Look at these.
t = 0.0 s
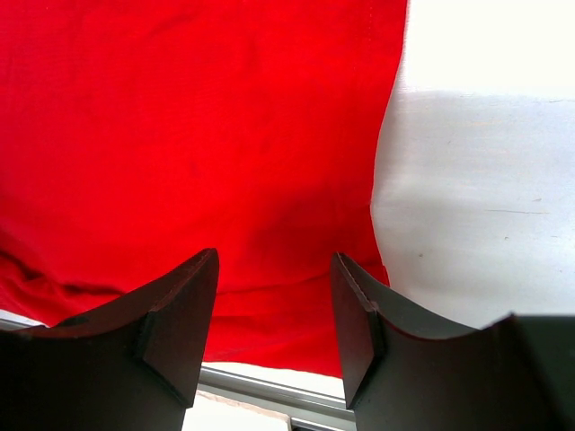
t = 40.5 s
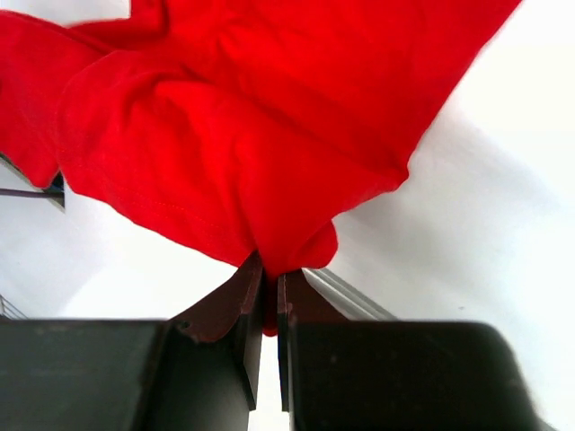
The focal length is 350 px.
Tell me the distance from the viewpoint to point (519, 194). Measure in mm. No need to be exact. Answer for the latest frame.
~187mm
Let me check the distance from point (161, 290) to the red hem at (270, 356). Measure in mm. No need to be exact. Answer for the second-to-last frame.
~175mm
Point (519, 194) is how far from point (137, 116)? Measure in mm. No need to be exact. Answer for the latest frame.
~198mm
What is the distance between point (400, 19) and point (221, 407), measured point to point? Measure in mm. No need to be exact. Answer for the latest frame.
~186mm
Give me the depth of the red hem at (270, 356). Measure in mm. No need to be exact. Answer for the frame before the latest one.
~253mm
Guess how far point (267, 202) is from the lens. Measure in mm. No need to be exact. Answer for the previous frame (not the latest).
~201mm
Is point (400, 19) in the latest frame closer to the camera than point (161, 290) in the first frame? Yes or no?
no
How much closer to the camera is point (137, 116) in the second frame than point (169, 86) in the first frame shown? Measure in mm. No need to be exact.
28mm
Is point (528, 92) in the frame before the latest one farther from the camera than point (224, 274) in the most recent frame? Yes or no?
no
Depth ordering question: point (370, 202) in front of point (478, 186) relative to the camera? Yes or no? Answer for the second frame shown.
no
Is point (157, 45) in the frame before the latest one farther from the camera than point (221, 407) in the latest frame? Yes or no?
yes
